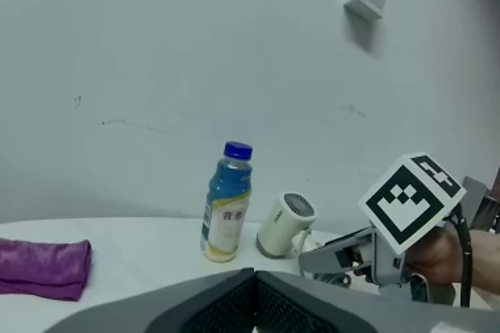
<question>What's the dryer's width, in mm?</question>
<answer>Approximately 72 millimetres.</answer>
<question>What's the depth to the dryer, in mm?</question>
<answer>Approximately 323 millimetres.</answer>
